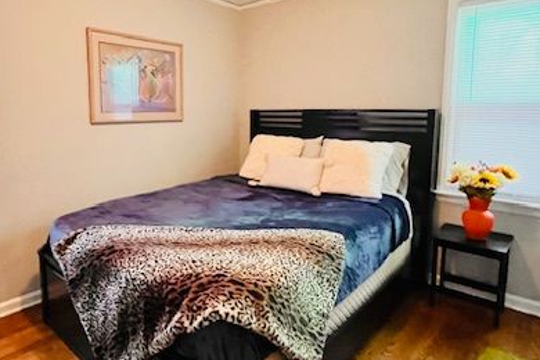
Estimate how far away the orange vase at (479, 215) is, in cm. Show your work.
Edge pixels: (477, 196), (477, 240)
Actual size ≈ 28.1 cm
Size in the image = 240 - 196 = 44 px
Focal length ≈ 370 px
Distance from the camera = focal length · actual size / size in the image = 370 · 28.1 / 44 = 236.3 cm
